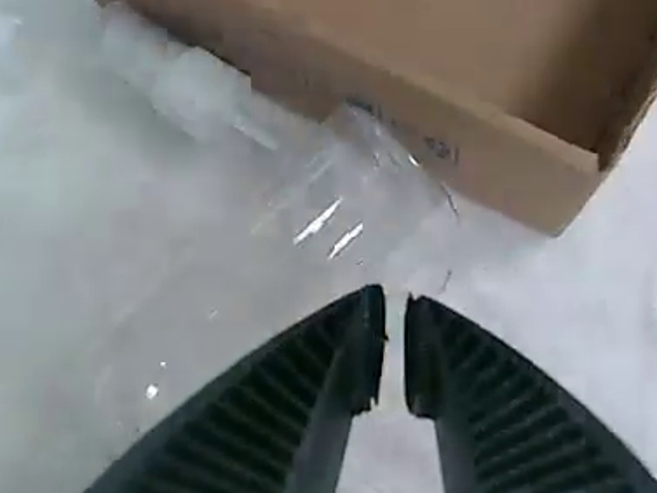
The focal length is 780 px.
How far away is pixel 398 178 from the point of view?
0.226 metres

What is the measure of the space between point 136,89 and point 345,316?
12.8cm

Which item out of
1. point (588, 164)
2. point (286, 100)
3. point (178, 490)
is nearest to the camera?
point (178, 490)

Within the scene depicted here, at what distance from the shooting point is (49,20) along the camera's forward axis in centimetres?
24.9

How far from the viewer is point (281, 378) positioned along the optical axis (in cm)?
11.4

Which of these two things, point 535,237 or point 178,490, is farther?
point 535,237

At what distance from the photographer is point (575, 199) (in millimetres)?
187

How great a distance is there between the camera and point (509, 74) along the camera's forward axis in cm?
23.1

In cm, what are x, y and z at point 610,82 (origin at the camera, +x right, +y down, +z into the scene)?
(8.5, -5.0, 22.8)

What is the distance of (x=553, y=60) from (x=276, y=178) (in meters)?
0.091

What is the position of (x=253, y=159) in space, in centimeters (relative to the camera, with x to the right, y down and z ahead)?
(-2.1, -2.5, 23.1)

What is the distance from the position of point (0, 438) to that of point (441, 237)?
0.125 metres

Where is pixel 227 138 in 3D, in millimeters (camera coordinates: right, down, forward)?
(-29, -32, 233)

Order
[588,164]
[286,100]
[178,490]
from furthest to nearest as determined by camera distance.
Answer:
[286,100] > [588,164] > [178,490]

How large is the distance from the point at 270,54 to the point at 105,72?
61 mm

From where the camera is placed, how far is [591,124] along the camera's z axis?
0.225 metres

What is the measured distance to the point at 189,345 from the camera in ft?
0.714

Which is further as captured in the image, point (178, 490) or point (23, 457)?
point (23, 457)

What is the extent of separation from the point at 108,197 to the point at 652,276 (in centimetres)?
15.5

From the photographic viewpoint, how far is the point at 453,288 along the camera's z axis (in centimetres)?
21.6

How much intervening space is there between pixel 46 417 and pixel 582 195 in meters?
0.148

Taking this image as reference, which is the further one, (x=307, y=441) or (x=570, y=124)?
(x=570, y=124)

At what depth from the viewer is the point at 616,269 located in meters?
0.214
